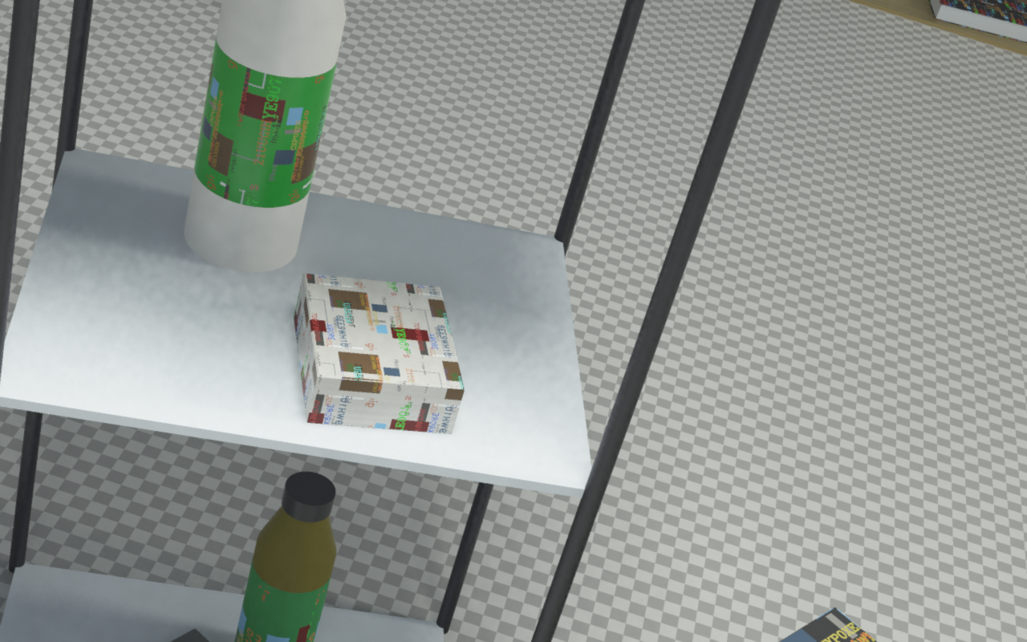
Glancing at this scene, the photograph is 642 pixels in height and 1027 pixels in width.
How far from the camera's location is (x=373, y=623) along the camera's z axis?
1180 millimetres

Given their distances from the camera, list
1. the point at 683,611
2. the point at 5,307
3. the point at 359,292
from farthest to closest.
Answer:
the point at 683,611 > the point at 359,292 > the point at 5,307

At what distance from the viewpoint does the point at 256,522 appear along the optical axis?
4.067ft

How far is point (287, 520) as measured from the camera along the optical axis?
1.043 metres

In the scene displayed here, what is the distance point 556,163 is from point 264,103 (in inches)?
36.06

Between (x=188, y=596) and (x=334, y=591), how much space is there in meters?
0.101

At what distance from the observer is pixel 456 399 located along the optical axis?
0.838 metres

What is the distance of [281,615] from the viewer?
1067 millimetres

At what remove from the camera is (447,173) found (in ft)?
5.559

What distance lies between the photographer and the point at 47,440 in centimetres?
125.6

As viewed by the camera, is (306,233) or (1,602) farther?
(1,602)

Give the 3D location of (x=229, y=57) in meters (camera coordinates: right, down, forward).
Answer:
(-0.136, -0.127, 0.858)

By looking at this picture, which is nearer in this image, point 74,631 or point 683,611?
point 74,631

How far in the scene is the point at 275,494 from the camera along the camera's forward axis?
1268 millimetres

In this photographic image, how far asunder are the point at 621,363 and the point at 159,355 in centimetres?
71.1

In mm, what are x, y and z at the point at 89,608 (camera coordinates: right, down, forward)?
(-268, 182, 1130)

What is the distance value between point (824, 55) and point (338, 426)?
1.430m
